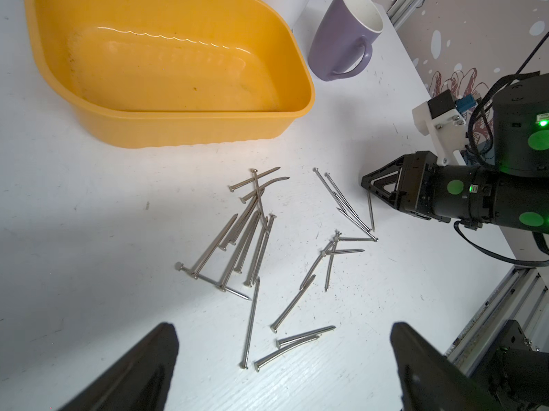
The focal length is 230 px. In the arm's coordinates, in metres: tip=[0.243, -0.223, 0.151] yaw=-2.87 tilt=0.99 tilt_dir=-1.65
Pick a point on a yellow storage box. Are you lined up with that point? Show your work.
Yellow storage box: at (188, 128)
Spot straight below the gripper: (213, 322)
Gap right in the picture ≈ -0.051 m
Gap up in the picture ≈ 0.149 m
Picture right, in the arm's axes = (cos(yaw), sin(yaw)) = (cos(-2.87), sin(-2.87)) = (-0.963, -0.268)
Picture up, in the arm's axes = (-sin(yaw), cos(yaw)) = (0.268, -0.963)
Move = gap right × picture right + gap up × picture up = -0.051 × (-0.963, -0.268) + 0.149 × (0.268, -0.963) = (0.089, -0.130) m
Goal = tip + move = (0.243, -0.223) + (0.089, -0.130) = (0.332, -0.353) m
Length of the move = √(0.089² + (-0.130)²) = 0.158 m
Lined up (within 0.02 m)? 0.158 ≥ 0.02, so no
